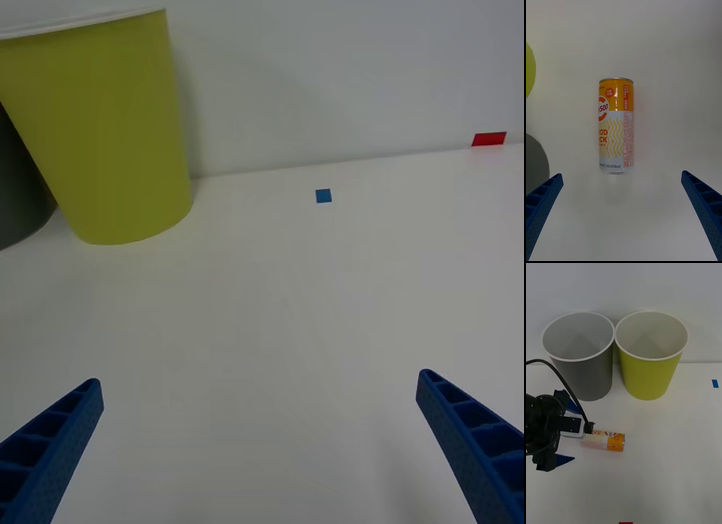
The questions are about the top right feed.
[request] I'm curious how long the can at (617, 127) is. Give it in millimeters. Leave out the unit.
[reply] 132
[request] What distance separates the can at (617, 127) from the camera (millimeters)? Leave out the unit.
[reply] 218
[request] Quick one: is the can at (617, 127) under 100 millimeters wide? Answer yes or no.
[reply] Yes
